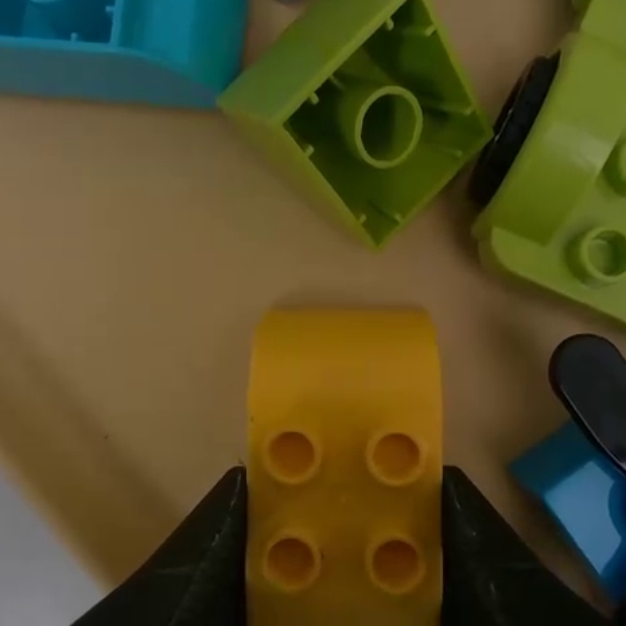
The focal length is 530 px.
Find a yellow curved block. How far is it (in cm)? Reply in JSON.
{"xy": [343, 465], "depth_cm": 8.2}
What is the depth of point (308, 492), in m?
0.083
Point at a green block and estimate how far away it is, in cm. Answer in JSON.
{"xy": [358, 101], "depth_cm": 8.7}
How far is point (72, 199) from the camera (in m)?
0.111
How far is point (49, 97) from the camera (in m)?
0.112
